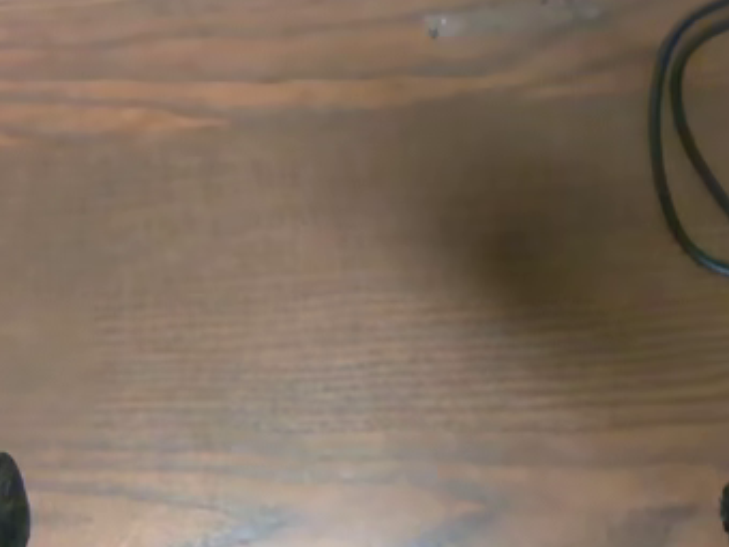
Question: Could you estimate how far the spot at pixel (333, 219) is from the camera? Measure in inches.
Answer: 12.4 inches.

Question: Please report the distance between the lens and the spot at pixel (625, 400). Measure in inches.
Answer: 11.1 inches.

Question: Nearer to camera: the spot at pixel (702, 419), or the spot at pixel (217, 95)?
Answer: The spot at pixel (702, 419).

